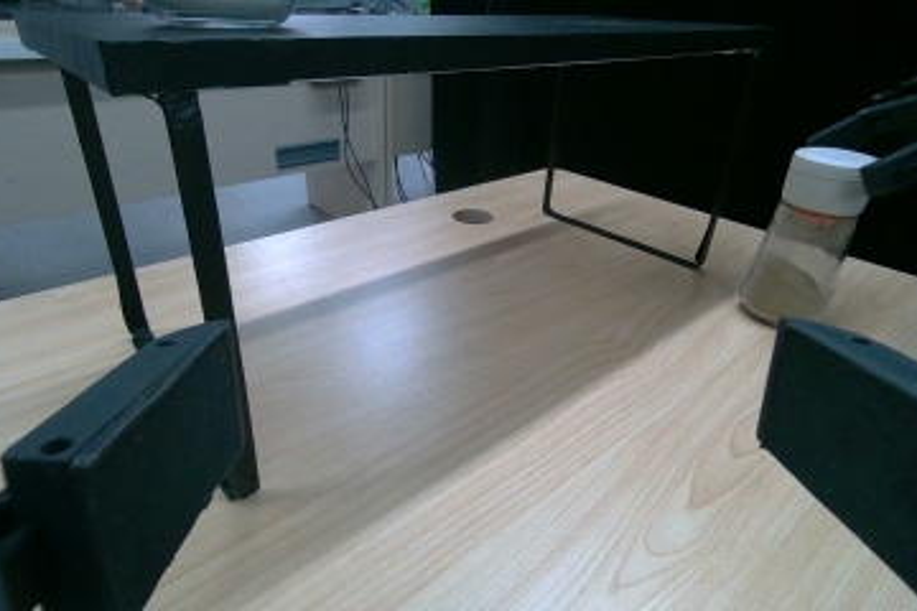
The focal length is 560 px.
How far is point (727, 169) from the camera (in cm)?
63.6
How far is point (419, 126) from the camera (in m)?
2.079
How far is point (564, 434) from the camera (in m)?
0.429
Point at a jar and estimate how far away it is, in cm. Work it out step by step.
Location: (811, 235)
Edge pixels: (775, 321), (838, 148)
Span in pixels = sqrt((838 - 775)**2 + (321 - 148)**2) = 184 px
Actual span ~ 17.3 cm
Distance from the camera = focal length * actual span / span in pixels = 560 * 17.3 / 184 = 52.7 cm
